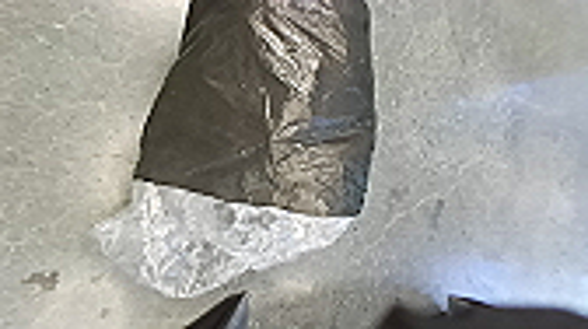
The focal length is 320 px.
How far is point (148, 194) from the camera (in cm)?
39.9
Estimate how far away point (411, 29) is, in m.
0.74
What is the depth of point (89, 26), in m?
0.47
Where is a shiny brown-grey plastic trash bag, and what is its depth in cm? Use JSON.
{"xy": [257, 138], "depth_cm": 34.2}
